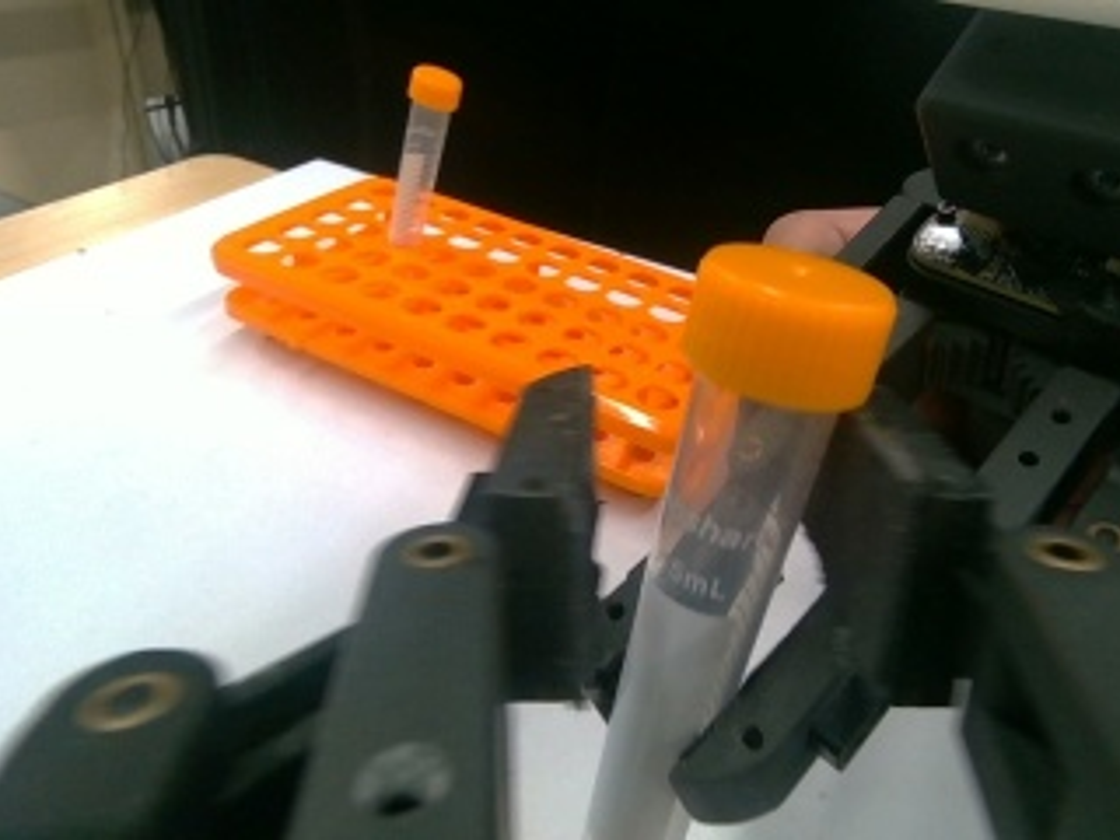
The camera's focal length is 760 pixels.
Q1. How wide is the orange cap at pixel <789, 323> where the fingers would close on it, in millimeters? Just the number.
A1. 21

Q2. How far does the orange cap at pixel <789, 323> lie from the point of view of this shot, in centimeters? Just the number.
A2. 7.5

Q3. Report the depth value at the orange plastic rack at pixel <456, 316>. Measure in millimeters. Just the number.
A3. 326

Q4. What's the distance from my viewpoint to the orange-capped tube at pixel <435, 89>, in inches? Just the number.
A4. 12.6

